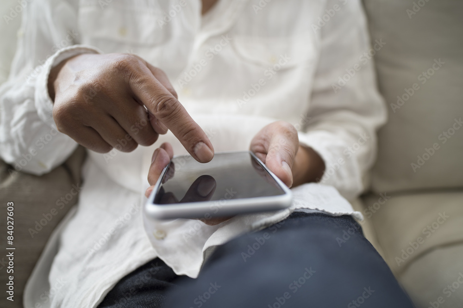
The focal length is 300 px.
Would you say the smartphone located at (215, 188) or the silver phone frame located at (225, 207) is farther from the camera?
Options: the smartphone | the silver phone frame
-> the smartphone
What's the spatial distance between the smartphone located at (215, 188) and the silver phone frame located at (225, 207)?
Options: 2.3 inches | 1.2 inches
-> 1.2 inches
